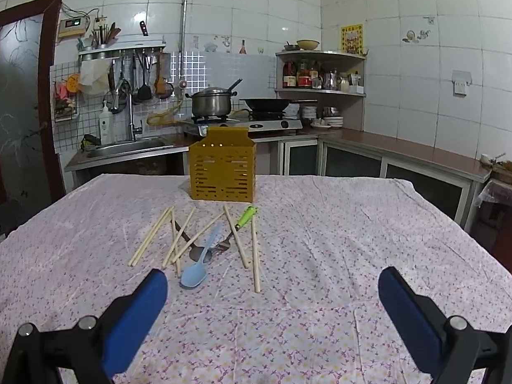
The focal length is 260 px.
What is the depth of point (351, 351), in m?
0.224
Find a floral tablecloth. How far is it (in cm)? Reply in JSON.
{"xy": [312, 357], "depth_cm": 22.1}
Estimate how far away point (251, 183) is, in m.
0.587
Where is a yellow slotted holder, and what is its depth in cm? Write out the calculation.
Location: (222, 170)
Opposite edges: (188, 163), (255, 165)
Size in the image = √((255 - 188)² + (165 - 163)²) = 67 px
Real size ≈ 15.8 cm
Depth = focal length · real size / size in the image = 260 · 15.8 / 67 = 61.3 cm
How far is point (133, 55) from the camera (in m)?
1.283
